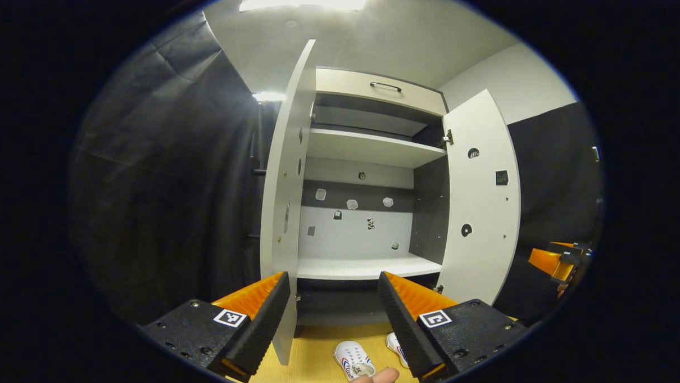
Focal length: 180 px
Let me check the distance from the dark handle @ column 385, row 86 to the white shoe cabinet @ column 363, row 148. ~0.280 m
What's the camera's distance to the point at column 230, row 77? ~0.572 m
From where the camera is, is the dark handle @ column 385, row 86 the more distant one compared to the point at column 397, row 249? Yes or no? No
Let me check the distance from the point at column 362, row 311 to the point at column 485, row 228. ~0.477 m
